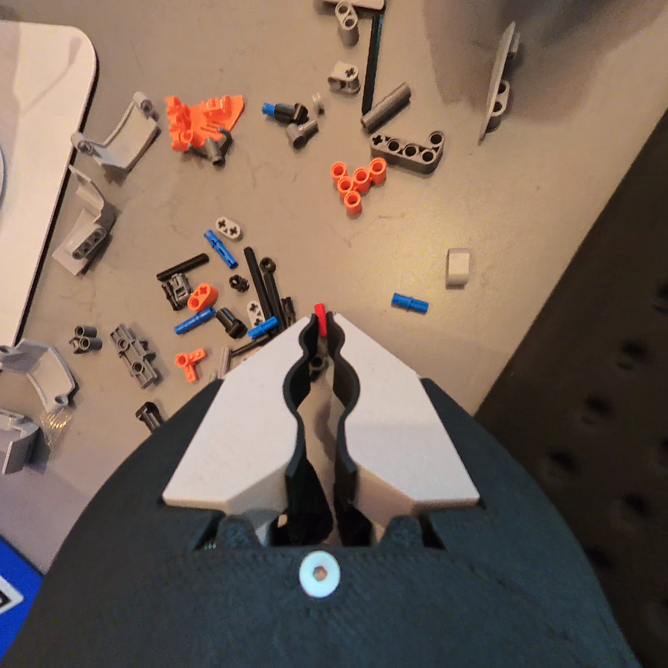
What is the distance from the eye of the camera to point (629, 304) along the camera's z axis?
0.114m

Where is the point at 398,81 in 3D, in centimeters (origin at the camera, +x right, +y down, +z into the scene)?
(3.0, -11.8, 16.0)

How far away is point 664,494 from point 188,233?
225mm

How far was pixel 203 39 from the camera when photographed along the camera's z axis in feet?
0.613

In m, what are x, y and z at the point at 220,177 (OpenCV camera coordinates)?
(-0.062, -0.083, 0.176)

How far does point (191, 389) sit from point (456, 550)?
149mm

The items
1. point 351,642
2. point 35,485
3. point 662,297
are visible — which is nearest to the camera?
point 351,642

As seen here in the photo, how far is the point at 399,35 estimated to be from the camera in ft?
0.534

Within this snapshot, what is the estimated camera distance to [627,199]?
0.125 m

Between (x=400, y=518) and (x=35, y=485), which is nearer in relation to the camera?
(x=400, y=518)

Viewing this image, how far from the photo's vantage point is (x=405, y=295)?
0.149 metres

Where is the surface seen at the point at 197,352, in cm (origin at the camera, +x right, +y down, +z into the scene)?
(-7.0, 1.0, 16.1)

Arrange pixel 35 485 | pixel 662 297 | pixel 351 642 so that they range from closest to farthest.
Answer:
pixel 351 642 < pixel 662 297 < pixel 35 485

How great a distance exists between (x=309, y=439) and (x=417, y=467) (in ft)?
0.295

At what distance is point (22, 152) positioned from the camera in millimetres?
204

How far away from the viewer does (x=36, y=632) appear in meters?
0.043

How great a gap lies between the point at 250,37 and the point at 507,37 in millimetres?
128

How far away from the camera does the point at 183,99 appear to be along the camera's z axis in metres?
0.186

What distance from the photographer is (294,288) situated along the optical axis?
16.1cm

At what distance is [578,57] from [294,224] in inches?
5.38

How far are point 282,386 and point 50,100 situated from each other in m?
0.254

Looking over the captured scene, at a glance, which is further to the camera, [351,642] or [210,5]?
[210,5]
